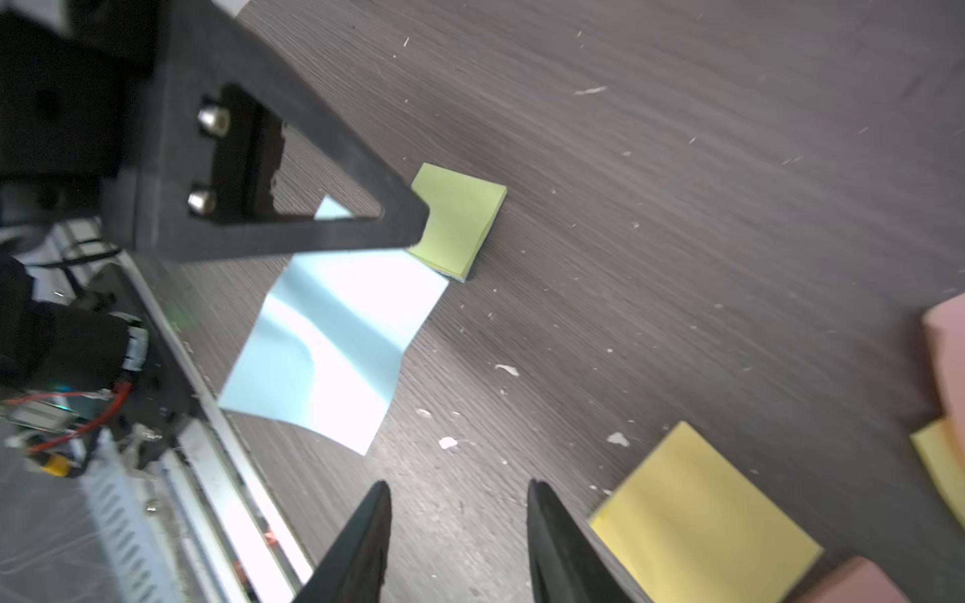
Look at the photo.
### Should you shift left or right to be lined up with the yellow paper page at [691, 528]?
right

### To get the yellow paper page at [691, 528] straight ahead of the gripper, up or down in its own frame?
Down.

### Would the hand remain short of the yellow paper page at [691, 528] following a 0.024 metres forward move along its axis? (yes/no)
Yes.

